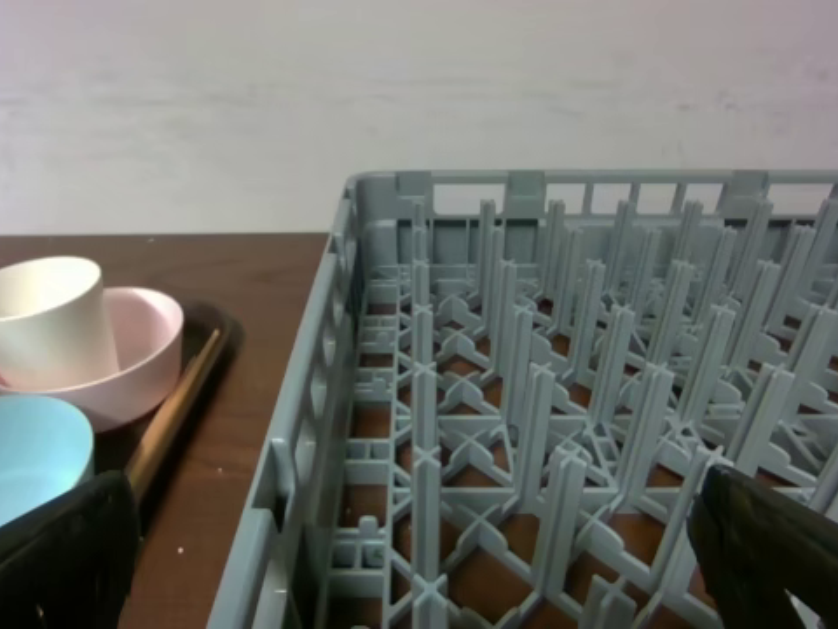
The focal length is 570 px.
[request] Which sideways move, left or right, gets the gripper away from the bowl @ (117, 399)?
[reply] right
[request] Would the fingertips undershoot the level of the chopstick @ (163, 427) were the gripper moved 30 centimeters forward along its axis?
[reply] no
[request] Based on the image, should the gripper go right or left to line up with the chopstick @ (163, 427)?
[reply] left
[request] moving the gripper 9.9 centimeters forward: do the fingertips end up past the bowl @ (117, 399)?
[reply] no
